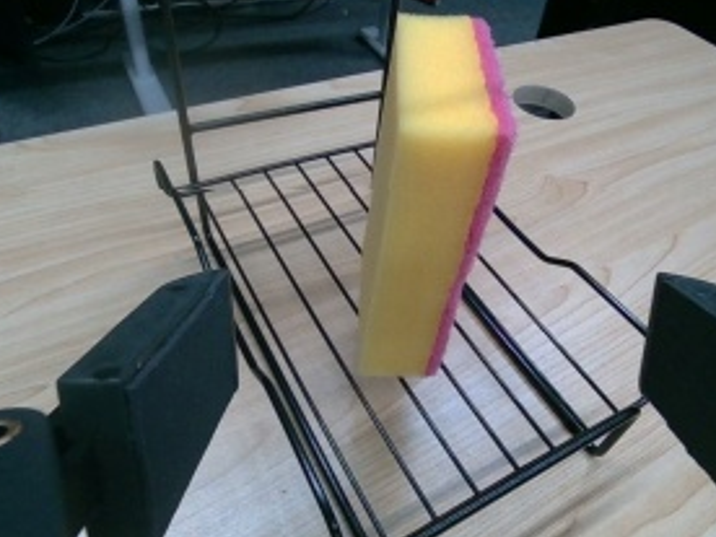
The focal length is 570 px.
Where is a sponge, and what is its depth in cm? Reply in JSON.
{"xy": [447, 120], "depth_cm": 14.5}
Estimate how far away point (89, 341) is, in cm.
25.0
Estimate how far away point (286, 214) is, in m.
0.320
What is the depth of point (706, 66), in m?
0.529
